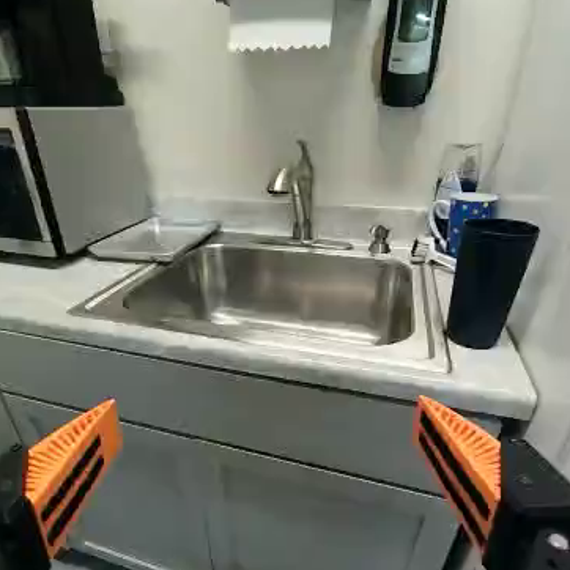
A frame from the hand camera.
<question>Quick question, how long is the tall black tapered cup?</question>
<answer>about 17.9 cm</answer>
